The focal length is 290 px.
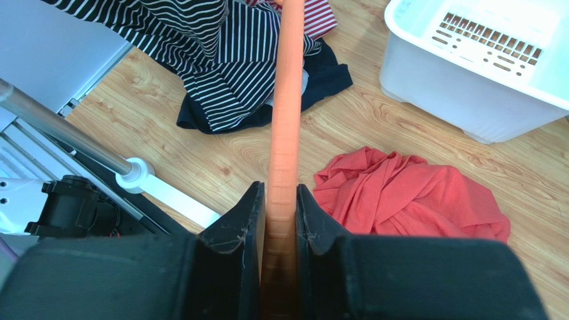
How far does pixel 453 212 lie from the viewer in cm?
40.6

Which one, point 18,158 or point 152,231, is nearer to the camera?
point 152,231

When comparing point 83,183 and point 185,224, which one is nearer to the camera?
point 83,183

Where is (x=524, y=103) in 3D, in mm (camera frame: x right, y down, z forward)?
(299, -68, 348)

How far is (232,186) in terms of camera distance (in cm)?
49.3

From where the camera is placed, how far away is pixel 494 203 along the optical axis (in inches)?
16.64

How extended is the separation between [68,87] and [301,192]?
687 mm

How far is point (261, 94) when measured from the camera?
0.49 meters

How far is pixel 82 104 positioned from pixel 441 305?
703 millimetres

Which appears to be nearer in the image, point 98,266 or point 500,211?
point 98,266

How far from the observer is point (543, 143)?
475 mm

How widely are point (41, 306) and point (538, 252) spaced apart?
0.58 metres

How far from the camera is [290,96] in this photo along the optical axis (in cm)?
11.8

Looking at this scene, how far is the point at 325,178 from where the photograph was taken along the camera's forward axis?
0.47 m

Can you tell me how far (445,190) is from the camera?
0.41 meters

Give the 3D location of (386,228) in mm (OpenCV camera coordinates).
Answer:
(145, 95, 394)

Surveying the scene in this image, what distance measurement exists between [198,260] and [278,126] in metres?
0.08
